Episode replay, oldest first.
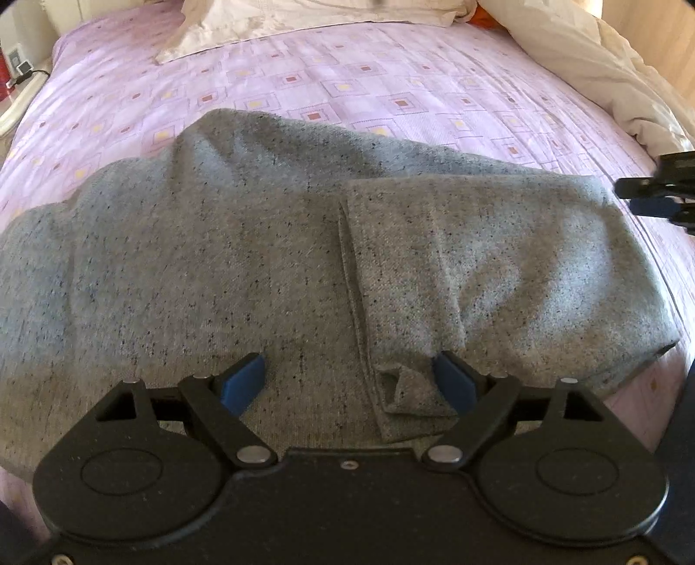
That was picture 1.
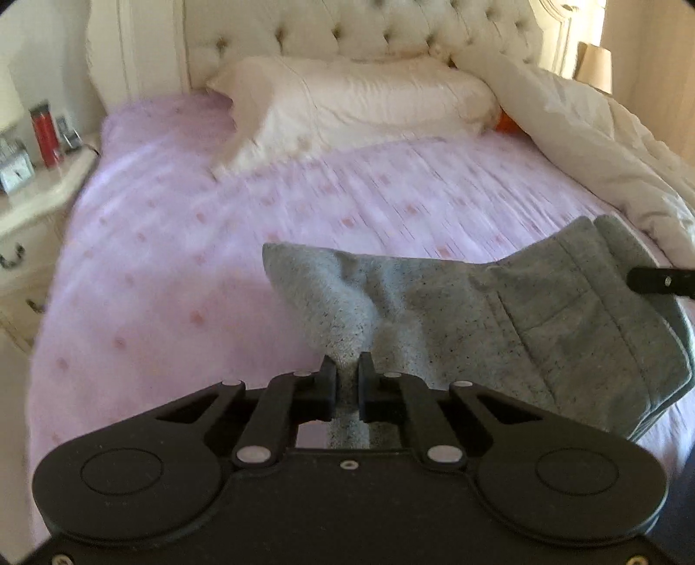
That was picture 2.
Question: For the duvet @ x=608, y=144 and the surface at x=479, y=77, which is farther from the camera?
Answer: The surface at x=479, y=77

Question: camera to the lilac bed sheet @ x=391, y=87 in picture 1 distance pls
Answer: 27.9 cm

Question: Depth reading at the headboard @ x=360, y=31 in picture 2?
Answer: 63.5 cm

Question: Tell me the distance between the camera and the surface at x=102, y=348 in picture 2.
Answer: 19.8 cm

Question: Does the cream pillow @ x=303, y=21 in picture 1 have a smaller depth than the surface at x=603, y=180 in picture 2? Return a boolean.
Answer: True

